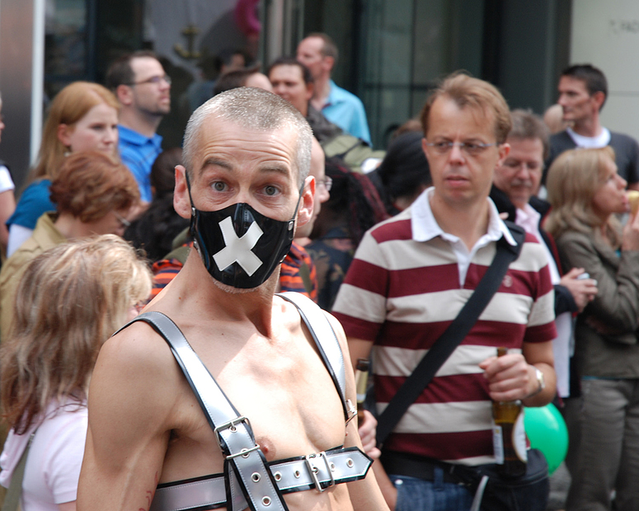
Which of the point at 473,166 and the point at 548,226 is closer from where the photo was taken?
the point at 473,166

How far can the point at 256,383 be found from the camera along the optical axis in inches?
68.9

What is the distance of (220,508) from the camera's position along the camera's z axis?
1599mm

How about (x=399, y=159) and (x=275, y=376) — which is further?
(x=399, y=159)

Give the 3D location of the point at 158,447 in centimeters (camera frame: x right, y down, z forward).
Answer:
(-32, 39, 159)

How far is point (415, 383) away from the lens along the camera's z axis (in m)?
3.03

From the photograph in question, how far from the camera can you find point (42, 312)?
2496 millimetres

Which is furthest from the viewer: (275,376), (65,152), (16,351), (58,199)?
(65,152)

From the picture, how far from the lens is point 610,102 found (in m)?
9.77

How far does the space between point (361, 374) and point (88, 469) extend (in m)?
1.52

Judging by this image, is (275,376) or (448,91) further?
(448,91)

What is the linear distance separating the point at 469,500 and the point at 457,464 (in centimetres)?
14

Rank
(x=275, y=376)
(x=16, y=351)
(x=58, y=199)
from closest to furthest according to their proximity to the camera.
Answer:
1. (x=275, y=376)
2. (x=16, y=351)
3. (x=58, y=199)

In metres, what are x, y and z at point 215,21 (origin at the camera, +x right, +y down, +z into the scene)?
(-1.15, -2.59, 8.76)

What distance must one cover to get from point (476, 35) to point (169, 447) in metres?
10.6

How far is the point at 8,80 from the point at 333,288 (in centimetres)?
394

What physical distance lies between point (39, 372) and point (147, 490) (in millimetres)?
1051

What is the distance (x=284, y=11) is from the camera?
29.6ft

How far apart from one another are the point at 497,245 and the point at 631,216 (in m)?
2.13

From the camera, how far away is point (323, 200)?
3531mm

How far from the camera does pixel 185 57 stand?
8578 millimetres

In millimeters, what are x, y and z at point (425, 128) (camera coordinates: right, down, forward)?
(463, -555, 3447)

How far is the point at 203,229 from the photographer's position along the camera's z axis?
1.79 metres
